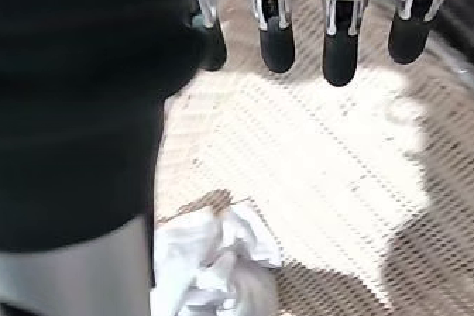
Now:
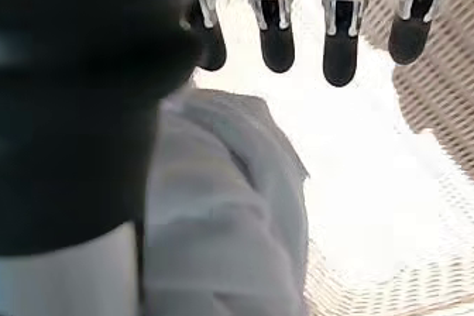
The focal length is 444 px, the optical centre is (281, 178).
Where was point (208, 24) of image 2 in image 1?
on the gripper
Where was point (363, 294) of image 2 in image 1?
out of view
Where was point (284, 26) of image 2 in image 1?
on the gripper
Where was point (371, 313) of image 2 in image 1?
out of view
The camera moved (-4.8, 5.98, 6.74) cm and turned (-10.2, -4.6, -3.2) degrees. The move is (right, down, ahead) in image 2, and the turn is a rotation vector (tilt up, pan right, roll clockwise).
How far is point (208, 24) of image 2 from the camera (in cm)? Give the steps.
Same point in image 1: it moves with the camera, so can't triangulate
Depth by eye ~ 16.8 cm
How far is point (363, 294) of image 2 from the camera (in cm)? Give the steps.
Same point in image 1: out of view, so can't triangulate
Depth by eye ~ 47.4 cm
